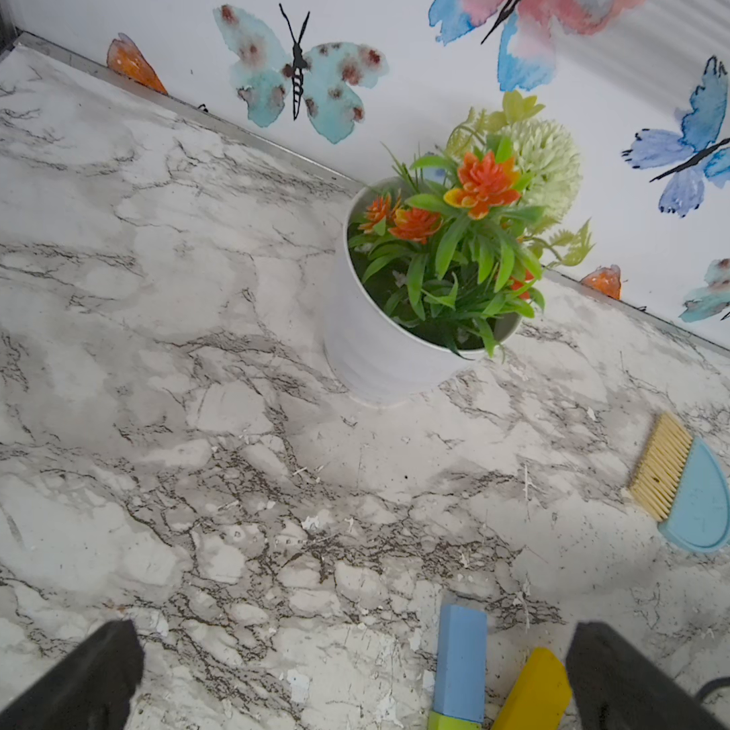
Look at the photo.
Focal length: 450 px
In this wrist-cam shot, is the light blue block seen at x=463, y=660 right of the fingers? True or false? True.
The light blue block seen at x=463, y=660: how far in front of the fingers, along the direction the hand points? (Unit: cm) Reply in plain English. The remaining forward travel before the fingers are even with the light blue block seen at x=463, y=660 is 12.3 cm.
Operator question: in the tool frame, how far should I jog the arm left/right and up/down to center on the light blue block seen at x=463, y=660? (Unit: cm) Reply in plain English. The sideways and vertical offset from the gripper's axis to the light blue block seen at x=463, y=660 is 7.3 cm right and 19.4 cm down.
